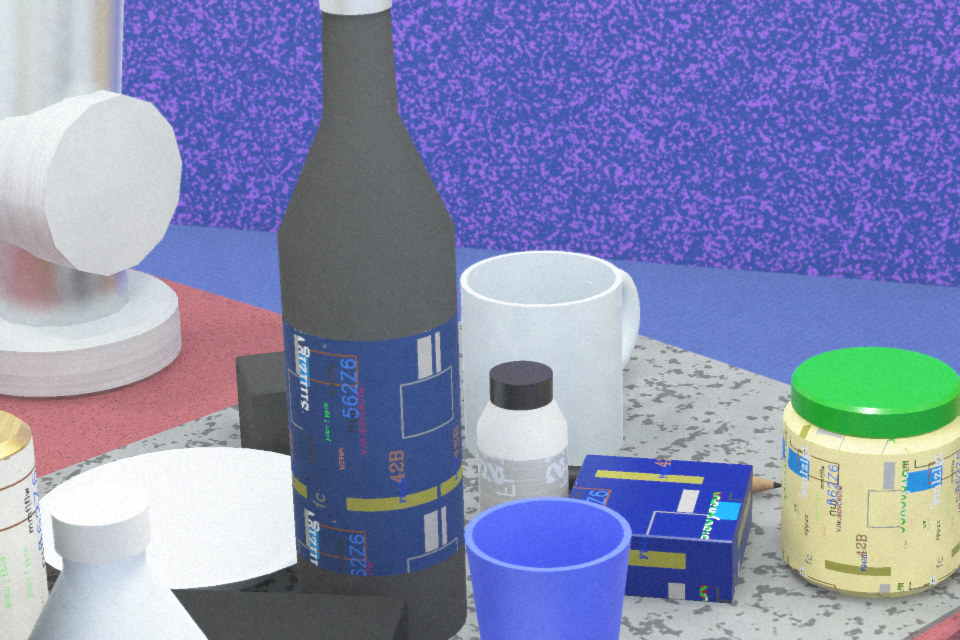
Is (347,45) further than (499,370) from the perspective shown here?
No

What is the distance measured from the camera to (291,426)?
105.2cm

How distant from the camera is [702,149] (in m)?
3.514

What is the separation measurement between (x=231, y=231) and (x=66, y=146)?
8.167ft

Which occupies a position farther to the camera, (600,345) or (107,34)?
(107,34)

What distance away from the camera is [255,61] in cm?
368.2

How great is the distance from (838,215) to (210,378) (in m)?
2.221

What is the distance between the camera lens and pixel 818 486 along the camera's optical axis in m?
1.090

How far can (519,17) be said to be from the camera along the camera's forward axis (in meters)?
3.528

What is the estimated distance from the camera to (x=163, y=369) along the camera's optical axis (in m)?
1.391

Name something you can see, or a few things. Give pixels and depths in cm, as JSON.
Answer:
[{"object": "mug", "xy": [552, 338], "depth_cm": 121.4}, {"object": "bottle", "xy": [521, 437], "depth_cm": 112.8}]

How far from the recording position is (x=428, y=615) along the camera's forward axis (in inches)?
41.93

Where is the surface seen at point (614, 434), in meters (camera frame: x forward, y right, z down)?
(1.256, 0.070, 0.060)

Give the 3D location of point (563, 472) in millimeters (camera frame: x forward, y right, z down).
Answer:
(1146, 40, 72)

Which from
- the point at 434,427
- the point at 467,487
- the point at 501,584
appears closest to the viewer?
the point at 501,584

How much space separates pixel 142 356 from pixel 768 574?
1.363 feet

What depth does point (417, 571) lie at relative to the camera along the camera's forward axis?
1054mm

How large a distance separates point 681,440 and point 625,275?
9.4cm
